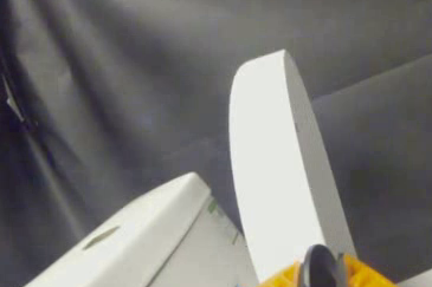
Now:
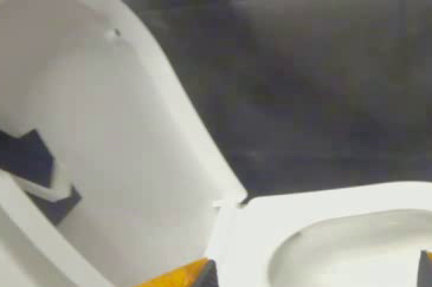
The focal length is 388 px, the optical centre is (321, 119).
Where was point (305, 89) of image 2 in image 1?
[386, 170]
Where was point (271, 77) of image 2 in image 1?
[349, 168]
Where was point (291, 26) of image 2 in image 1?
[351, 114]
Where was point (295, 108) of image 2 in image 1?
[382, 191]
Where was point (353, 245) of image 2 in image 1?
out of view
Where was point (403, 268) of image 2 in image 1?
out of view
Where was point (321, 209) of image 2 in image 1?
out of view
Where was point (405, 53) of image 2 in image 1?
out of view
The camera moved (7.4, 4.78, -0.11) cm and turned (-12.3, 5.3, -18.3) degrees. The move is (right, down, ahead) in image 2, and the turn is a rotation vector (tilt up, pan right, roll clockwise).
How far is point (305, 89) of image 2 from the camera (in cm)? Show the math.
Match in image 1: (386, 170)
Lens distortion: too large to triangulate
Estimated depth ≈ 78.2 cm
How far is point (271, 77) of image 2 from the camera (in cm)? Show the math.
Match in image 1: (349, 168)
Lens distortion: too large to triangulate
Estimated depth ≈ 77.2 cm
